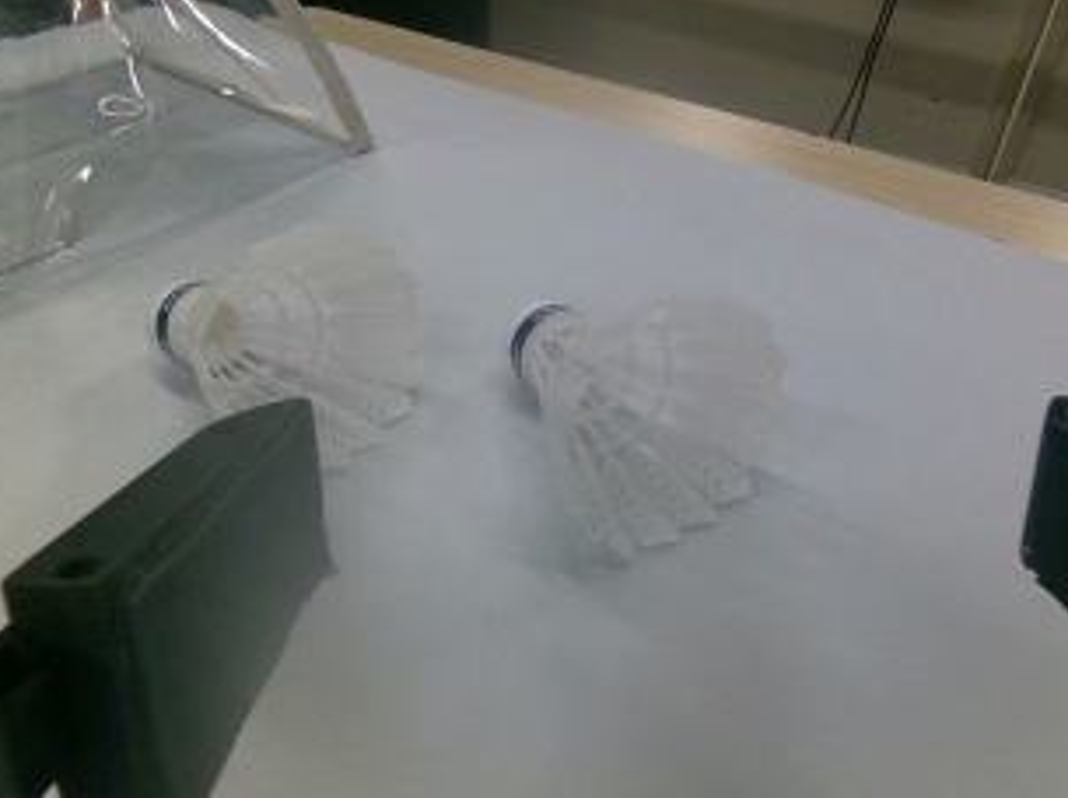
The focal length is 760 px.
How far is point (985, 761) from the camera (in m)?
0.146
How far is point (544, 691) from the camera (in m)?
0.155
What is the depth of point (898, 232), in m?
0.305
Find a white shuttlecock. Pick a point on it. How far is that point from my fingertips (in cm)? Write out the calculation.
Where the fingertips would meet: pixel (664, 435), depth ≈ 11.2 cm
White shuttlecock: pixel (302, 327), depth ≈ 22.7 cm
Ahead = object depth − fingertip depth = 22.7 − 11.2 = 11.5 cm
Right of the fingertips ≈ -9.9 cm
Down from the fingertips ≈ -2.4 cm
Total distance = √(ahead² + right² + down²) = √(11.5² + (-9.9)² + (-2.4)²) = 15.4 cm
